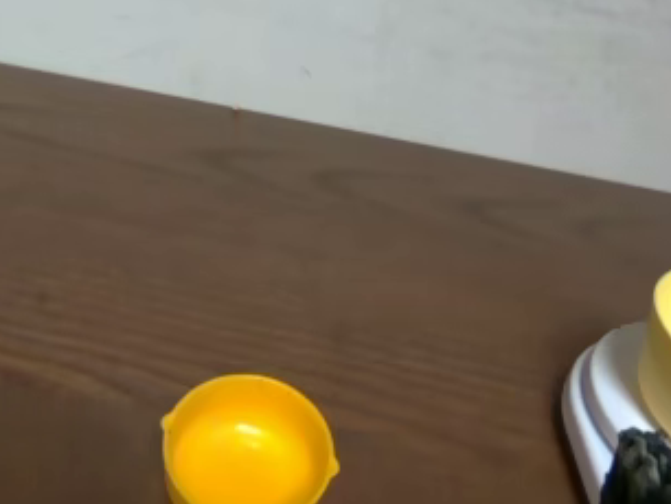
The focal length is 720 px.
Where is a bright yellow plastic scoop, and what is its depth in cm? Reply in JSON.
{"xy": [248, 441], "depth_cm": 29.5}
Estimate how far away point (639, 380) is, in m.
0.327
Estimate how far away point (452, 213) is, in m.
0.514
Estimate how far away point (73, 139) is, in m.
0.511
